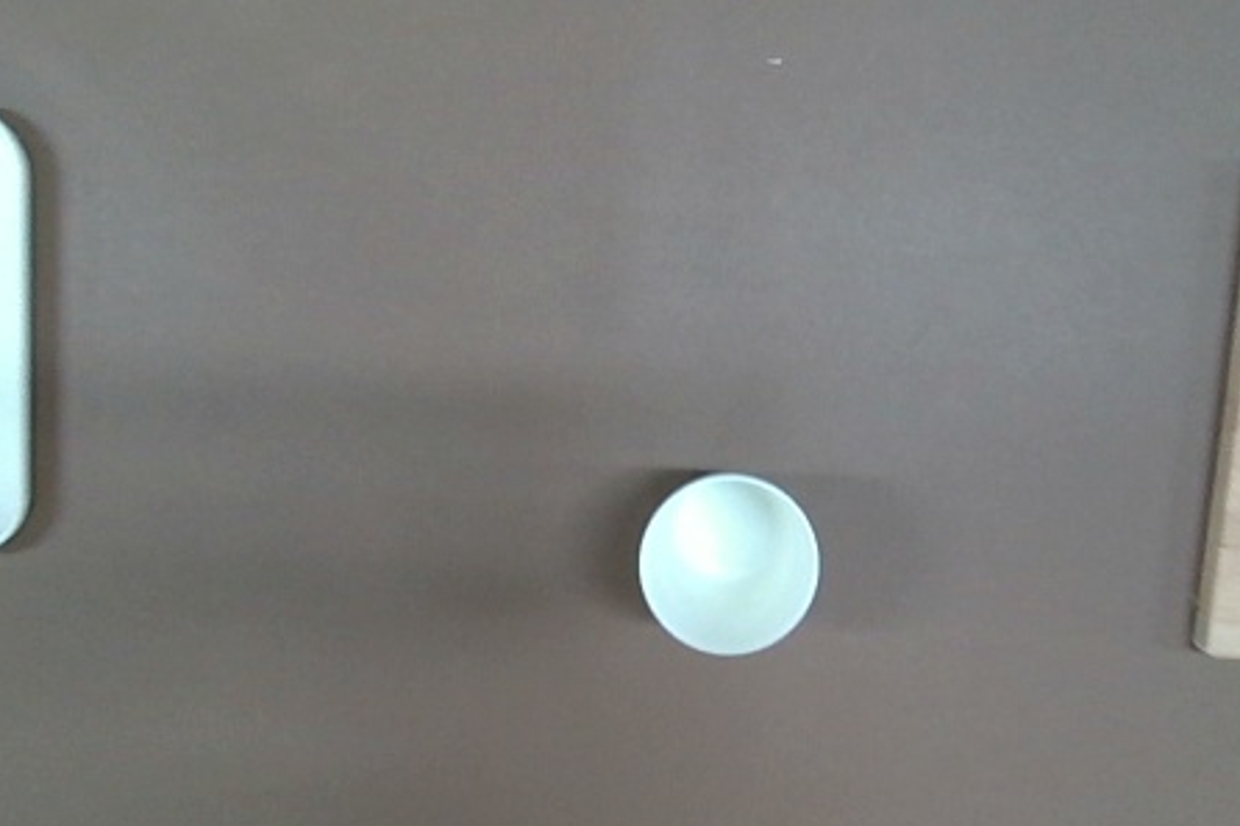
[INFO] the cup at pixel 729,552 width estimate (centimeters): 7.5
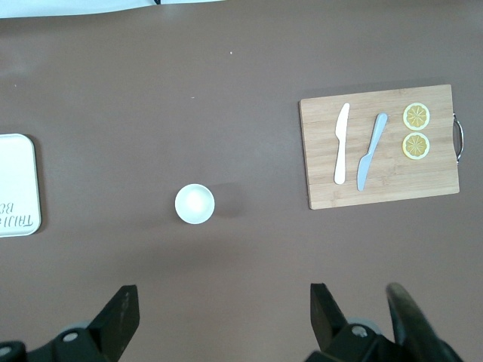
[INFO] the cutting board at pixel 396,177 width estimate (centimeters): 31.9
